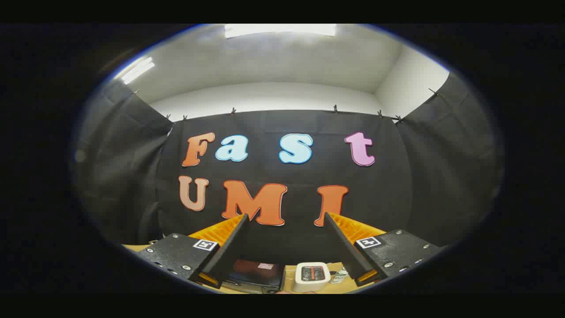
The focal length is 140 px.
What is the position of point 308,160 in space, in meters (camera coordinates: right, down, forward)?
(0.129, -0.026, 0.827)

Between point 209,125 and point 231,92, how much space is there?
1752 millimetres

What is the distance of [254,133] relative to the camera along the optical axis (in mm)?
926

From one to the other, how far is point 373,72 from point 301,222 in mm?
3147

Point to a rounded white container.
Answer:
[311, 275]

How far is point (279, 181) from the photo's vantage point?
78.8 cm

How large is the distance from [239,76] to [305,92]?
133.4 cm

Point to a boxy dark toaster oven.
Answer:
(255, 274)

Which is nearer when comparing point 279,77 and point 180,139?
point 180,139

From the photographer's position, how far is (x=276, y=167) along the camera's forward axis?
822 mm

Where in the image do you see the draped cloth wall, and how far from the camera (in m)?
(291, 177), 0.794 m

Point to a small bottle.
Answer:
(339, 276)

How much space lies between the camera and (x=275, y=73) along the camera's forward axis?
2.161 metres

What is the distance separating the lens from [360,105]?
2268 millimetres

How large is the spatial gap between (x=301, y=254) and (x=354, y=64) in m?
3.125

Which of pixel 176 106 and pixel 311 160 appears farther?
pixel 176 106

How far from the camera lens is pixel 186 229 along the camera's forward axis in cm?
70.3

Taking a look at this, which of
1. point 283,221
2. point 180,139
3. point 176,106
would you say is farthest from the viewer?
point 176,106

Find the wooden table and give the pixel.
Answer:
[289, 274]

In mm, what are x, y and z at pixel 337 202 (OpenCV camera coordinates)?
(276, 231, 725)

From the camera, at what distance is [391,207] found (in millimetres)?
679

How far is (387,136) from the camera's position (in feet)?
2.881
